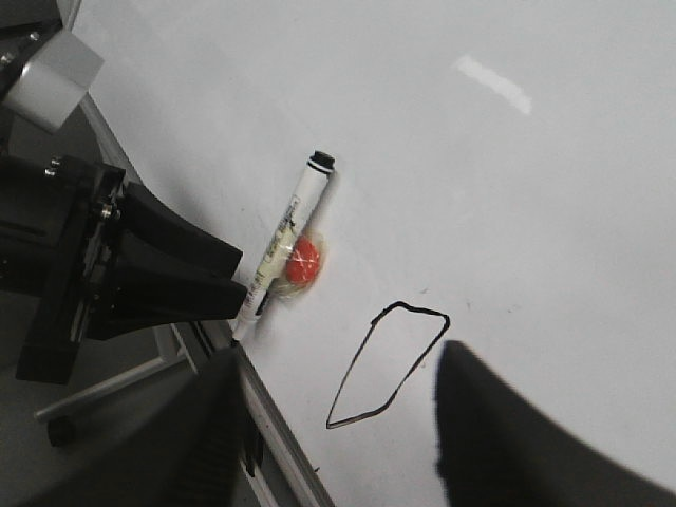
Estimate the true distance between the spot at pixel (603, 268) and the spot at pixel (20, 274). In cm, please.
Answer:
They're about 24.4 cm apart.
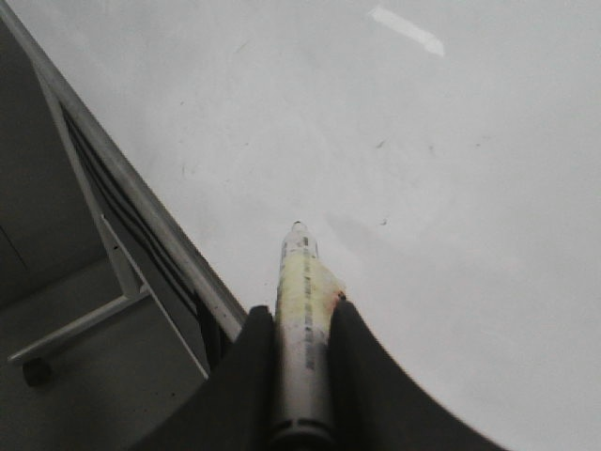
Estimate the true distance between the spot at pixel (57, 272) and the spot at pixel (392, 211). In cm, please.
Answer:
They're about 129.7 cm apart.
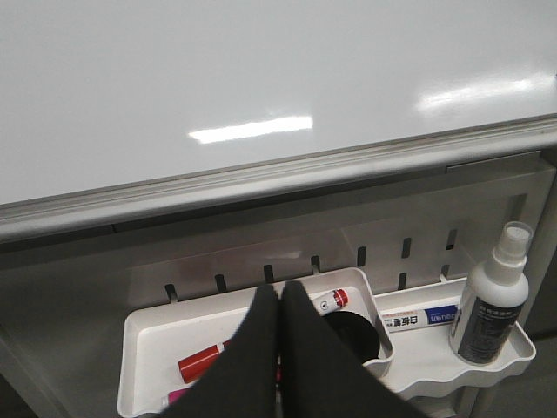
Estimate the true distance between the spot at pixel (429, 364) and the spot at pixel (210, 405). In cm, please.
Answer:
They're about 34.4 cm apart.
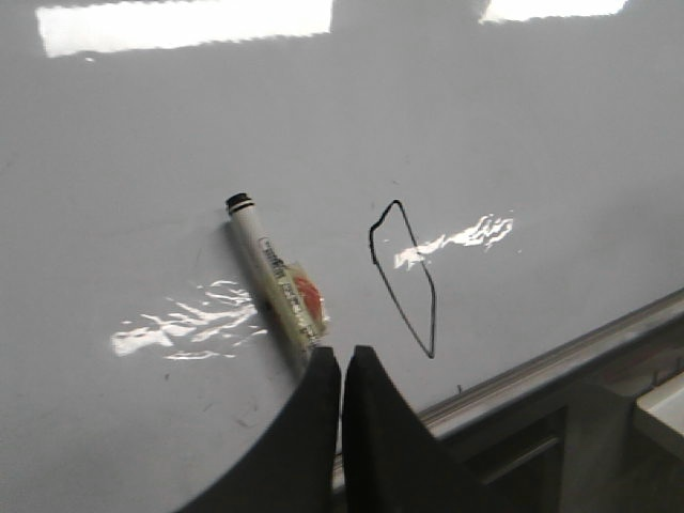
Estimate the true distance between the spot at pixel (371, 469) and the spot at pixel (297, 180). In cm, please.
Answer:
They're about 26.9 cm apart.
